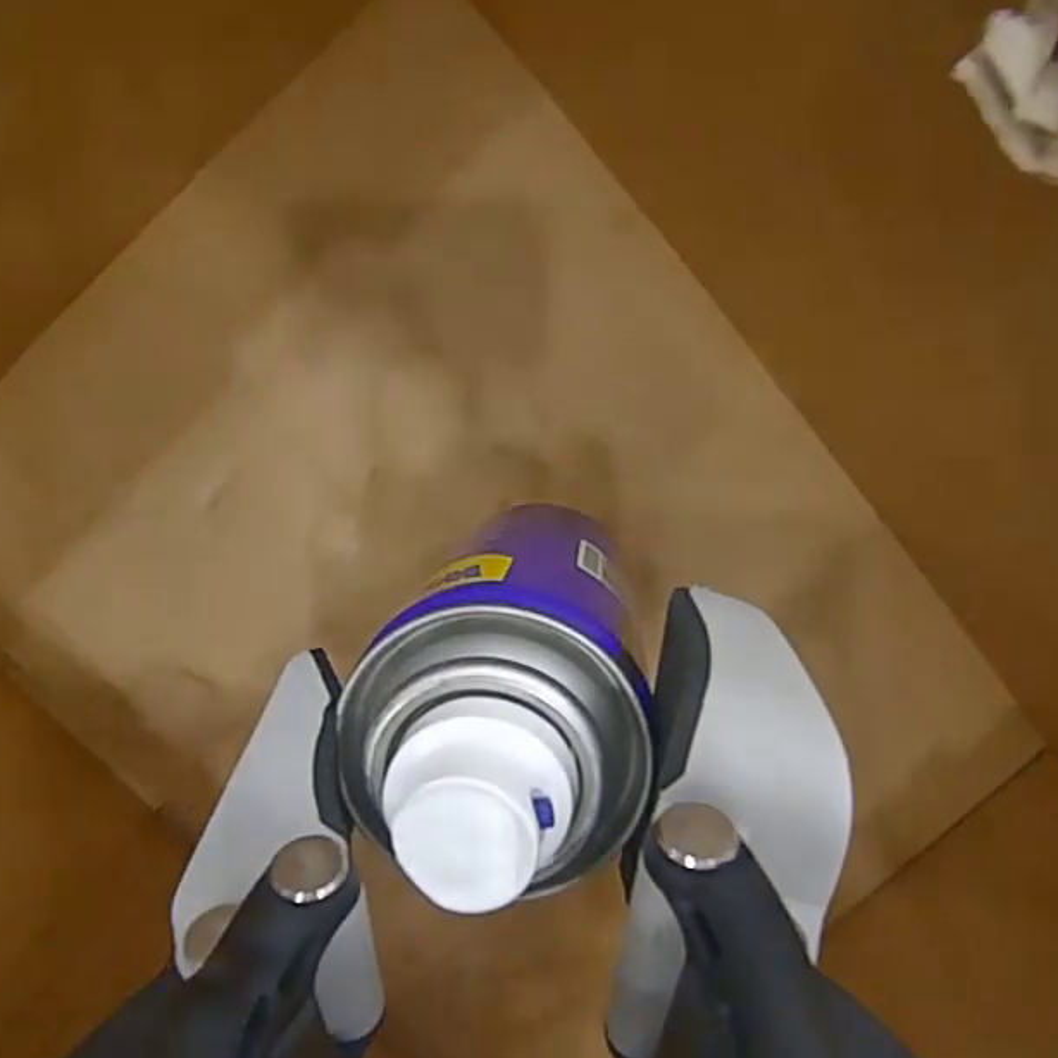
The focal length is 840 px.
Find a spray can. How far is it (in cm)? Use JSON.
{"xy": [495, 717], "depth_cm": 9.6}
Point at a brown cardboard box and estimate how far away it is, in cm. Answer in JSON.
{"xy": [112, 250], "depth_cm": 22.2}
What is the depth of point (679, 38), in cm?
15.1
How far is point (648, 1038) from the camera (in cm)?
9.4
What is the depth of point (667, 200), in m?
0.21
